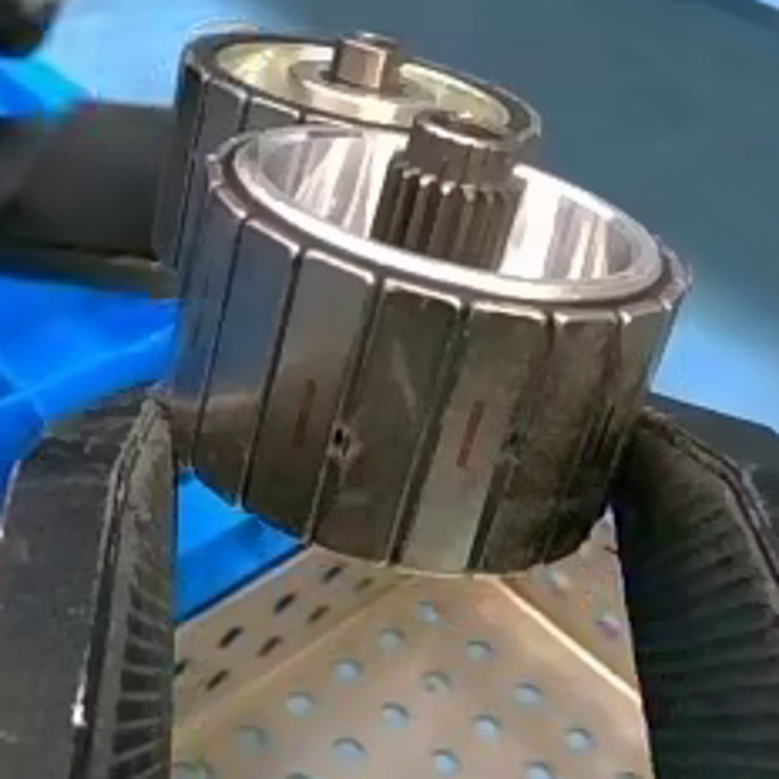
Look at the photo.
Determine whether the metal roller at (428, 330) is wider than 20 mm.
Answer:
Yes
